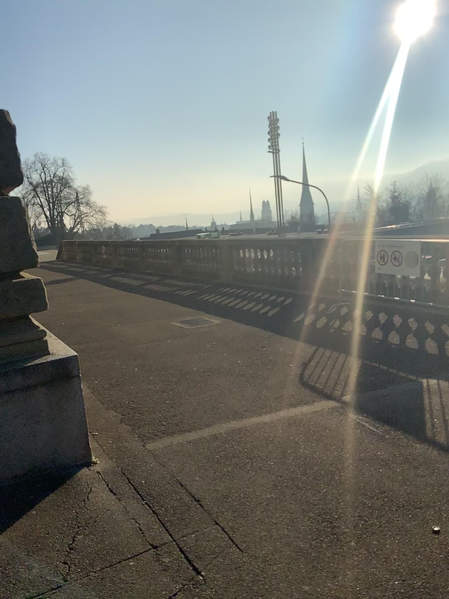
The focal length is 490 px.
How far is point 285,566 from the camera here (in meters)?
2.15

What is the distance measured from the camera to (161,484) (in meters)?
2.85

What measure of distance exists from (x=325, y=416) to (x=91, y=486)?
67.7 inches

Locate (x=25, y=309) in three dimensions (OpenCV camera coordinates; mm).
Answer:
(-1216, 98, 3033)

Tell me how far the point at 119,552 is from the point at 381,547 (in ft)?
3.96

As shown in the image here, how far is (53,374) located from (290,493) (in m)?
1.56

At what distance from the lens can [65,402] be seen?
3.08 m

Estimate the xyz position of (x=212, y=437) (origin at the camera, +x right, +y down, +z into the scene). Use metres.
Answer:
(-0.07, 1.00, 3.41)

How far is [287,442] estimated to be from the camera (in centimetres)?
329

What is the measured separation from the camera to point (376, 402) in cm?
400

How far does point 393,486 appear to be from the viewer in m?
2.72

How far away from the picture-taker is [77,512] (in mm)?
2633

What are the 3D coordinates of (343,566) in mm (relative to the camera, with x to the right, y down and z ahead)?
(522, 1185, 2139)

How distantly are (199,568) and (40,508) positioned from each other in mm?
1038

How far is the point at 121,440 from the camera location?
346cm

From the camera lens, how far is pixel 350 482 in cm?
278
